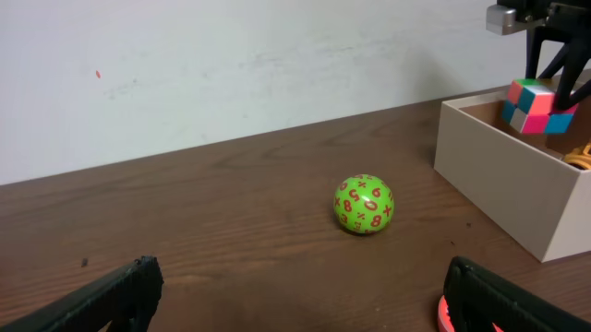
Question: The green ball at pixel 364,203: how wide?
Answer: approximately 6.3 centimeters

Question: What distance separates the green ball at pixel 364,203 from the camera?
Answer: approximately 30.9 centimeters

